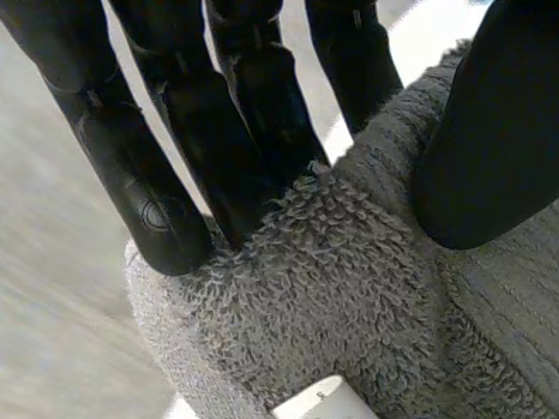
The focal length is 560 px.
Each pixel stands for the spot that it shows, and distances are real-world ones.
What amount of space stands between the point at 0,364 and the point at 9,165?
0.656 feet

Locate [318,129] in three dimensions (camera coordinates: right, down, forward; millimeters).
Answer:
(56, -113, 800)

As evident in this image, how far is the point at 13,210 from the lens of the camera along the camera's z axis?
58.2cm

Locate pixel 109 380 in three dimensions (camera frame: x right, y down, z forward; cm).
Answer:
(-18.2, 18.3, 59.1)

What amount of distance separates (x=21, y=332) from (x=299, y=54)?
509 millimetres

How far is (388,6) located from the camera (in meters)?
0.918

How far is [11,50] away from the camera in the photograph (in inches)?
24.23

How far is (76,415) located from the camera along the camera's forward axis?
1.862 feet

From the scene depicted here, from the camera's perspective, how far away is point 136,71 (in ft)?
2.218

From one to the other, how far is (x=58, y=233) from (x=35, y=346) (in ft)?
0.388

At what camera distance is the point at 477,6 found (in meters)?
0.645

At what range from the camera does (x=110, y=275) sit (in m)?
0.616

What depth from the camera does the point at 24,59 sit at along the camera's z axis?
62.0 centimetres

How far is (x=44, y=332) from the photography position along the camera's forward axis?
0.571 metres

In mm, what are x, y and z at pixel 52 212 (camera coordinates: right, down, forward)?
(-237, 4, 601)
